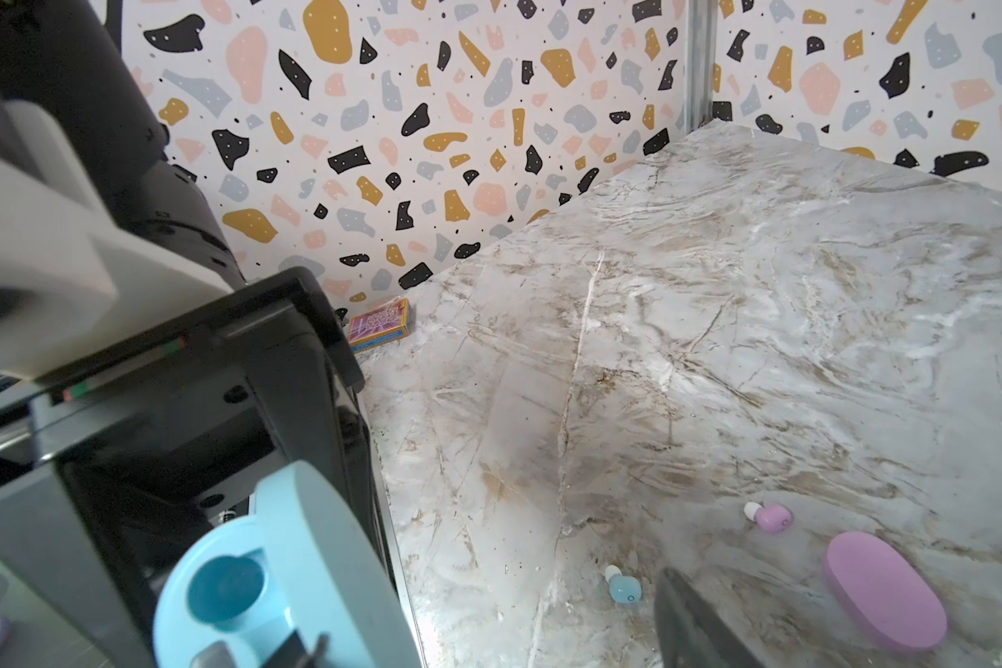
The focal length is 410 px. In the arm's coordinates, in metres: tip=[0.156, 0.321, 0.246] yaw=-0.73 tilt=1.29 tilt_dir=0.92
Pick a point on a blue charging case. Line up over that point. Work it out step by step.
Blue charging case: pixel (338, 600)
Where the gripper would land: below the image
Offset right in the image ≈ -0.016 m
Offset up in the image ≈ -0.013 m, after correcting for the viewing angle (in raw pixels, the point is above the landing spot)
Image right, in the arm's axes = (cos(yaw), sin(yaw)) = (cos(-0.73), sin(-0.73)) = (0.745, -0.667)
Image up, in the arm's axes = (-sin(yaw), cos(yaw)) = (0.667, 0.745)
Move = offset right · image right + offset up · image up = -0.016 · (0.745, -0.667) + (-0.013) · (0.667, 0.745) = (-0.021, 0.001) m
New position = tip + move = (0.156, 0.321) + (-0.021, 0.001) = (0.135, 0.322) m
Distance to move = √((-0.021)² + 0.001²) = 0.021 m
Lined up before moving (within 0.02 m)? 0.021 ≥ 0.02, so no
